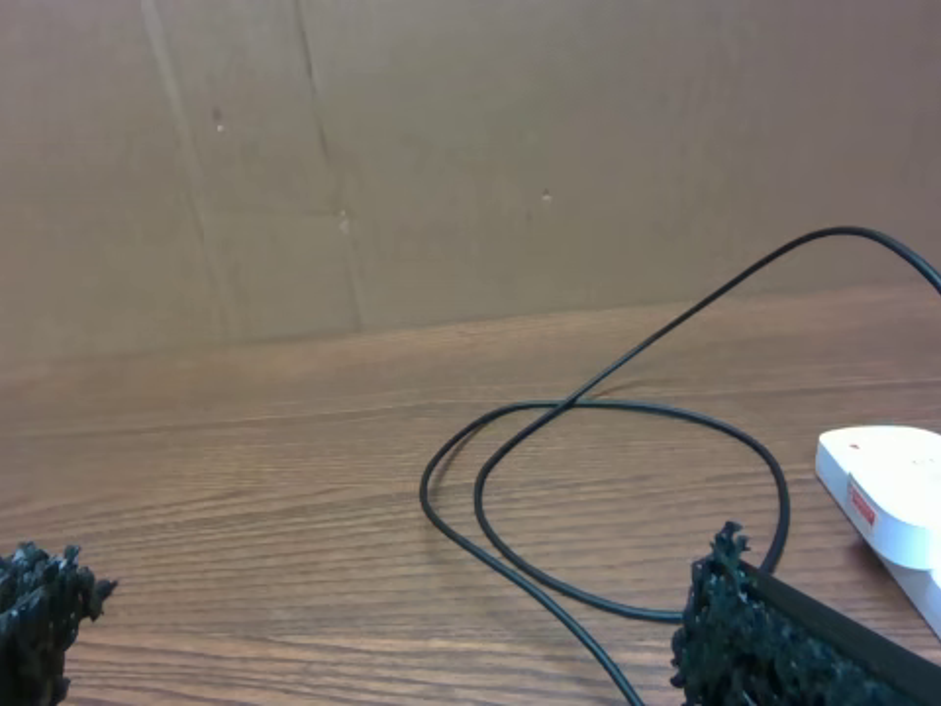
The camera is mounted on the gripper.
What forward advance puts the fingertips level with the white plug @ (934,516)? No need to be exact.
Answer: 5 inches.
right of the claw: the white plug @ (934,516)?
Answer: Yes.
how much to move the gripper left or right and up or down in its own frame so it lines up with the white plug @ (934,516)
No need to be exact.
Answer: Right 9 inches and down 4 inches.
